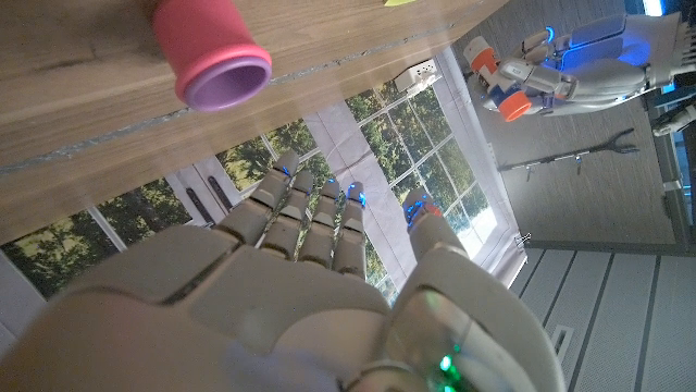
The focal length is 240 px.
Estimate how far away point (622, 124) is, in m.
1.227
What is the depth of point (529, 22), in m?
1.369
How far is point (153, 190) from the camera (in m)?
0.477
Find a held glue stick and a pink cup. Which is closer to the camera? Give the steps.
Held glue stick: at (513, 102), depth ≈ 27.1 cm
Pink cup: at (207, 60), depth ≈ 14.7 cm
Compare the depths: 14.7 < 27.1
Closer to the camera: pink cup
